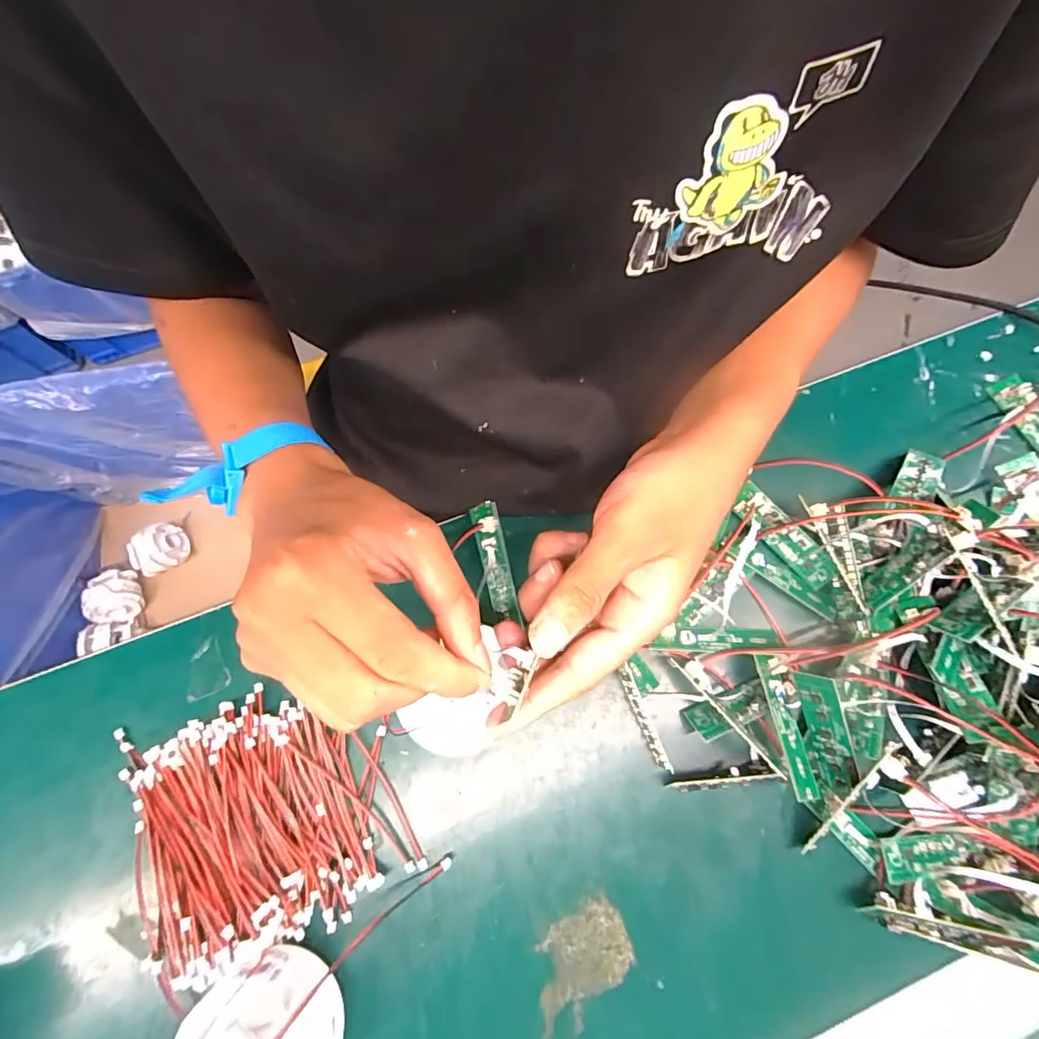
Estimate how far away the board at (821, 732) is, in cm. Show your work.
Endpoints: (811, 675), (836, 792)
True span ≈ 6.8 cm
Span in the image = √((836 − 811)² + (792 − 675)²) = 120 px
Focal length ≈ 490 px
Distance from the camera = focal length × true span ÷ span in the image = 490 × 6.8 ÷ 120 = 27.8 cm
